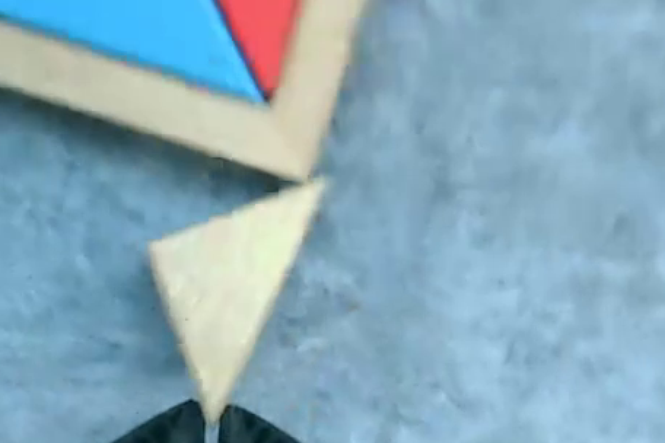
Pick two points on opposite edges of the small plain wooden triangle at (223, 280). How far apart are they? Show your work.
Physical span: about 2.3 cm
Endpoints: (149, 246), (273, 303)
Span in pixels = sqrt((273 - 149)^2 + (303 - 246)^2) = 136 px
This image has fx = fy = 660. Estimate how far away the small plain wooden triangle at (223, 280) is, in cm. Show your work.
Depth = focal length * physical span / span in pixels = 660 * 2.3 / 136 = 11.2 cm
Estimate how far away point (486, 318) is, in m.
0.125
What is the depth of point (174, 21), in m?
0.100
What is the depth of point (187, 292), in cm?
11.1
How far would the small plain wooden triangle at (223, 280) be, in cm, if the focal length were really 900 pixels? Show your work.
Depth = focal length * physical span / span in pixels = 900 * 2.3 / 136 = 15.2 cm
